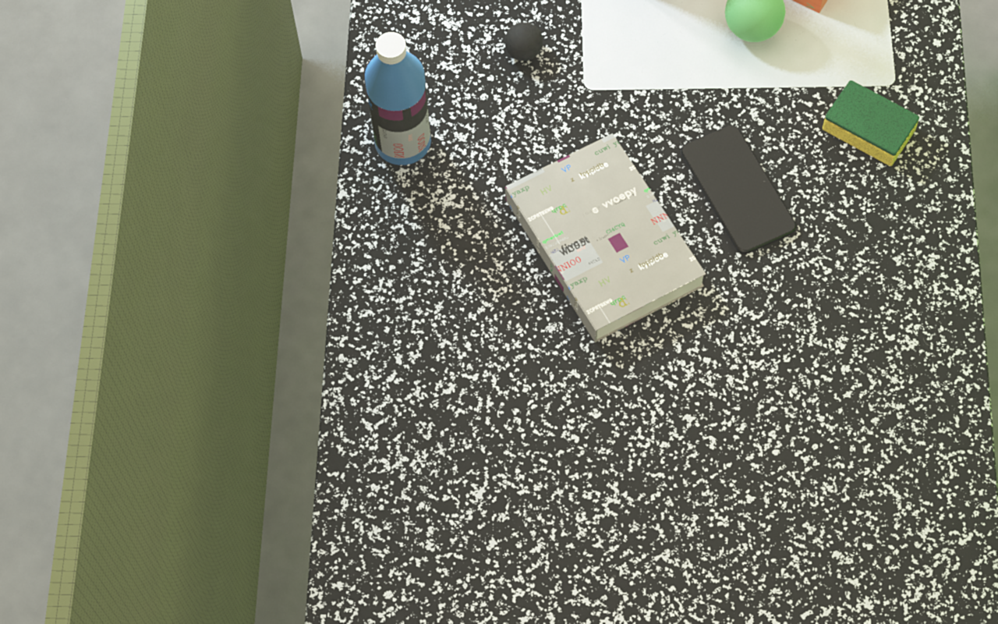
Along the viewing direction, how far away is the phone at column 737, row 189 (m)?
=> approximately 2.16 m
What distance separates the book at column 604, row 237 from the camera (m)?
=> approximately 2.11 m
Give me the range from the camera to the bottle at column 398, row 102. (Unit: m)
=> approximately 2.07 m
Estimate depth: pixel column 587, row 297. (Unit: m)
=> approximately 2.08 m
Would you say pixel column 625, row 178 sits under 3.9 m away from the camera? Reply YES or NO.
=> YES
